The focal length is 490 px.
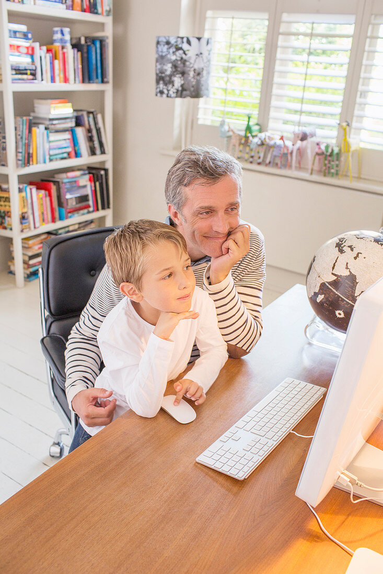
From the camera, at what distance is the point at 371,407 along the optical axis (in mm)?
745

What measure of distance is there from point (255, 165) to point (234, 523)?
294 cm

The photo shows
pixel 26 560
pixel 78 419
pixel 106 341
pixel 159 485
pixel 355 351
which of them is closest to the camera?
pixel 355 351

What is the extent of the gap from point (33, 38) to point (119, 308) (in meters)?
3.02

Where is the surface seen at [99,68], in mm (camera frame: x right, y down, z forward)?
(-667, -1577, 3541)

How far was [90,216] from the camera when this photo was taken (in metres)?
3.78

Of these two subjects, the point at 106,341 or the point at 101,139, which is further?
the point at 101,139

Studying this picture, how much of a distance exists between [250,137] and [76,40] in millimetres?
1458

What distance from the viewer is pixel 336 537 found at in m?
0.77

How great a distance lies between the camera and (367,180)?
3.18m

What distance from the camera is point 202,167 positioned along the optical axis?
1.30m

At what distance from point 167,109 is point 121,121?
0.48 m

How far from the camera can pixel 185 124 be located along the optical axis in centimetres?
378

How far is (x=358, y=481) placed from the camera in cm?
85

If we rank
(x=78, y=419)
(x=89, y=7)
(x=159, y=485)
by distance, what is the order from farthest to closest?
(x=89, y=7)
(x=78, y=419)
(x=159, y=485)

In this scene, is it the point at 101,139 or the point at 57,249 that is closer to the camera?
the point at 57,249

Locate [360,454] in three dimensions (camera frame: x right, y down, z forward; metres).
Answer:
(0.32, 0.32, 0.93)

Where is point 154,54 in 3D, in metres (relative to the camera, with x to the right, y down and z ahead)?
(-0.27, -1.70, 3.59)

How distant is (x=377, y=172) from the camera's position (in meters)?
3.13

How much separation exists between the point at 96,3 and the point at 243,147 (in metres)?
1.42

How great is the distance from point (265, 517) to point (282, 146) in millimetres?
2888

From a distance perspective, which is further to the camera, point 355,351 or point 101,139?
point 101,139

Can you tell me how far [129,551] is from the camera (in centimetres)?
71
